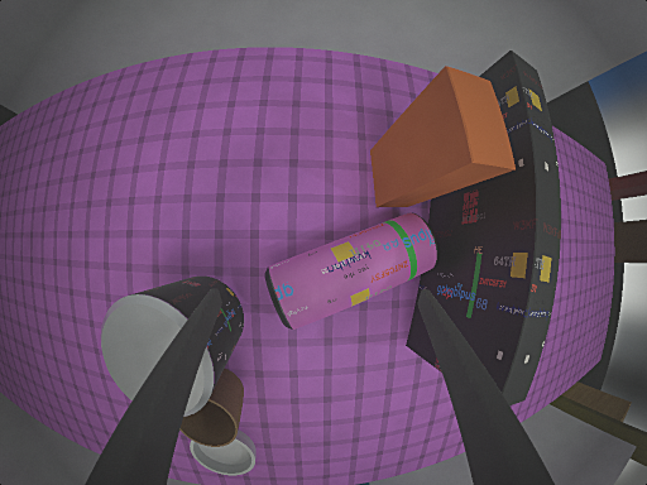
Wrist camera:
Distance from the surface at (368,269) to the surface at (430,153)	0.09 m
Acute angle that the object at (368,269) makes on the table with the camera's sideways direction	21 degrees
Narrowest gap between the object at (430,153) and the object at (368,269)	0.01 m
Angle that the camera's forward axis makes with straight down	9 degrees
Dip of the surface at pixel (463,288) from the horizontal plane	90 degrees
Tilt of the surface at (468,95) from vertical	90 degrees
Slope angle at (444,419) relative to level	0 degrees
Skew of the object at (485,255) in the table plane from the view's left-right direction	80 degrees
